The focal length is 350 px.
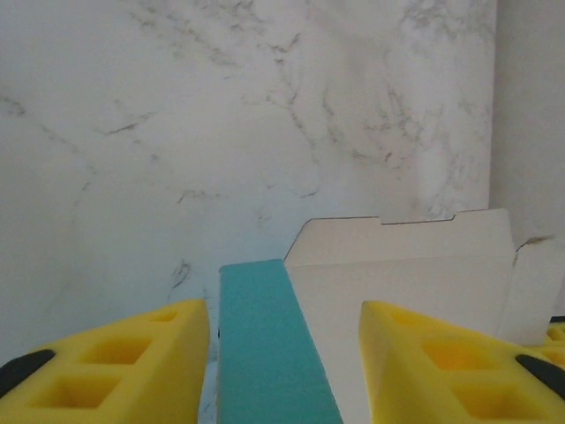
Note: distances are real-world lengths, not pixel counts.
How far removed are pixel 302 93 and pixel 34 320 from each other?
0.600ft

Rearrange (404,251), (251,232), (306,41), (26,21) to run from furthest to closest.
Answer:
(306,41) → (251,232) → (404,251) → (26,21)

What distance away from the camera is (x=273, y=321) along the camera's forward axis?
0.300ft

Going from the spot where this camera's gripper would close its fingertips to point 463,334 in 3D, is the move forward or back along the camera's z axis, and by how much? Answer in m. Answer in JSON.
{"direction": "back", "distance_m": 0.024}

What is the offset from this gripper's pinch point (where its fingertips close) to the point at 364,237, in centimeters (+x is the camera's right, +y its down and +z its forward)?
(3.8, -1.7, 6.9)

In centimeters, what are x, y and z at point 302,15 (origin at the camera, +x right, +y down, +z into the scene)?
(1.3, -12.3, 21.6)

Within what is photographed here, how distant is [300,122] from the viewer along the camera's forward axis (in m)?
0.223

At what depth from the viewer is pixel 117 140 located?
0.140 metres

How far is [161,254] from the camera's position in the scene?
0.518 feet

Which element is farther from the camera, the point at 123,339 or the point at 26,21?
the point at 26,21

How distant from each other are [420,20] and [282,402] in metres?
0.393

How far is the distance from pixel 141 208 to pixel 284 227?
9.5cm

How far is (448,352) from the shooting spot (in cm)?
7.1

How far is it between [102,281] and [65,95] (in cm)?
7.2

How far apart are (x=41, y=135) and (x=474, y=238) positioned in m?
0.194

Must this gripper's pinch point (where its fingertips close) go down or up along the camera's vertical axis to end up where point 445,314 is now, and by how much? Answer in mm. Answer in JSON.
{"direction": "down", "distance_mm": 27}

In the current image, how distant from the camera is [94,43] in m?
0.130

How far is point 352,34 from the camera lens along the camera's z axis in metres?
0.260

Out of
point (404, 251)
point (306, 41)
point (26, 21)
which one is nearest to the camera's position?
point (26, 21)

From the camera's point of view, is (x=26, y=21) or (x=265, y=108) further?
(x=265, y=108)

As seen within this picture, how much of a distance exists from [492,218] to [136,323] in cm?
17.0

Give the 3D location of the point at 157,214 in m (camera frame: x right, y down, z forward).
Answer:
(-0.056, 0.002, 0.155)

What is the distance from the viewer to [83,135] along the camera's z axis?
13.0 centimetres

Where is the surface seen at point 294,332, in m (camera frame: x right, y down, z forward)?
(0.003, 0.030, 0.085)

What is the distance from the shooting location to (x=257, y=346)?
0.080 metres

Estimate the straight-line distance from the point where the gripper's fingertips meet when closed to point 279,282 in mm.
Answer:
25
